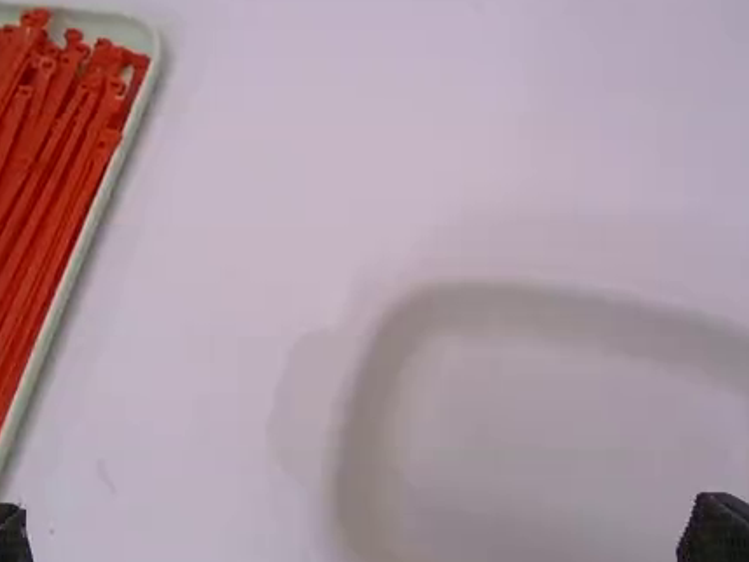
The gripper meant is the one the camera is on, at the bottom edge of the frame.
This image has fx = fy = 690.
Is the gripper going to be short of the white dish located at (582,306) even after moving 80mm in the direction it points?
Yep.
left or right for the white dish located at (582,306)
right
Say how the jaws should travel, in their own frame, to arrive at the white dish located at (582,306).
Right by 94mm / down by 62mm / forward by 188mm.
